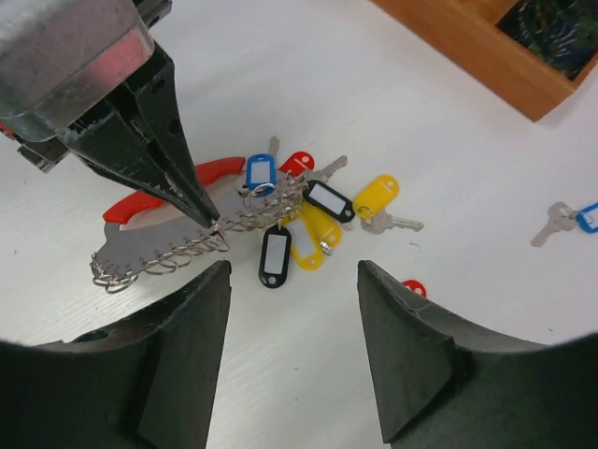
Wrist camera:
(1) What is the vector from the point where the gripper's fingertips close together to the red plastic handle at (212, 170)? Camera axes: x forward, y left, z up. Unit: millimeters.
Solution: (140, 67, 60)
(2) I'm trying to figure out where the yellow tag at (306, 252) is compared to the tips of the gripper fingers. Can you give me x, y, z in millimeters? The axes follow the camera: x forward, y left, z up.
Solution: (142, -7, -4)
